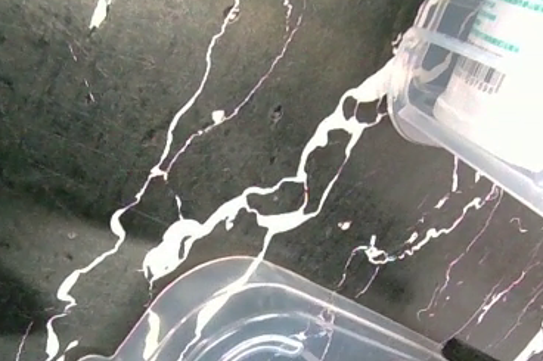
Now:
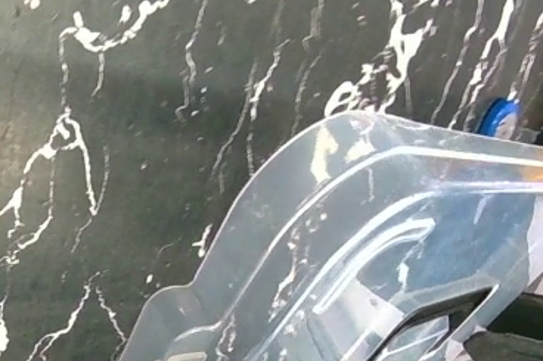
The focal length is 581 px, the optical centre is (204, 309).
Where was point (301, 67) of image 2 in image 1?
[540, 284]
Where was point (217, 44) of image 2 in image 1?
[477, 264]
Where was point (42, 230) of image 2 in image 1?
out of view
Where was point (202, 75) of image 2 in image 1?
[453, 287]
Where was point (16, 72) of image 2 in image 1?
[305, 277]
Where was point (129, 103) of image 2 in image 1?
[382, 305]
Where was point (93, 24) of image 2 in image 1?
[383, 243]
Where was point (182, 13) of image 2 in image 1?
[459, 239]
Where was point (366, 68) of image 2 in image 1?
out of view
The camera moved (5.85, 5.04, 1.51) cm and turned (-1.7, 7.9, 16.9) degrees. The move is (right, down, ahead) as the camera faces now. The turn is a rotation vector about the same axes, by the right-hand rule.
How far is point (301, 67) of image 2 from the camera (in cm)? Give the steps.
Match in image 1: (540, 284)
Lens distortion: small
Corrected for the turn = (540, 284) rotated by (1.7, -7.9, -16.9) degrees = (420, 189)
Parallax in y = 189 - 67 = 122 px
Pixels from centre = 189 - 309 = -120 px
Depth = (focal length × move down - pixels from centre × move ahead) / parallax = (581 × 5.04 - (-120) × 1.51) / 122 = (2928.24 - (-181.2)) / 122 = 3109.44 / 122 = 25.5 cm
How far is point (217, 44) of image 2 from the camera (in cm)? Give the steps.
Match in image 1: (477, 264)
Lens distortion: small
Corrected for the turn = (477, 264) rotated by (1.7, -7.9, -16.9) degrees = (361, 187)
Parallax in x = 361 - 217 = 144 px
Pixels from centre = 361 - 204 = 157 px
Depth = (focal length × move right - pixels from centre × move ahead) / parallax = (581 × 5.85 - 157 × 1.51) / 144 = (3398.85 - 237.07) / 144 = 3161.78 / 144 = 22.0 cm
